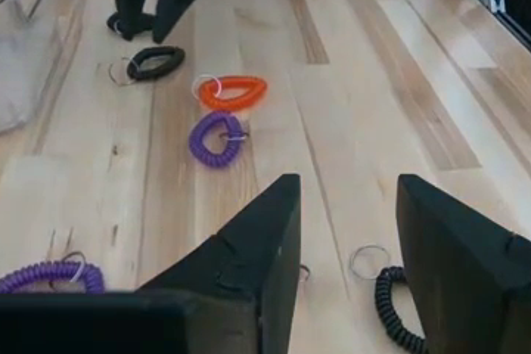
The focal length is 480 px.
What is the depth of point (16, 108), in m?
0.390
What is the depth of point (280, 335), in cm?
7.7
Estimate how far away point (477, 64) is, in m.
0.506
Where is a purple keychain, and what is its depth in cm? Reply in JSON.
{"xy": [214, 160], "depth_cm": 36.0}
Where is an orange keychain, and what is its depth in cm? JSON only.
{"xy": [241, 102], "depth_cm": 41.3}
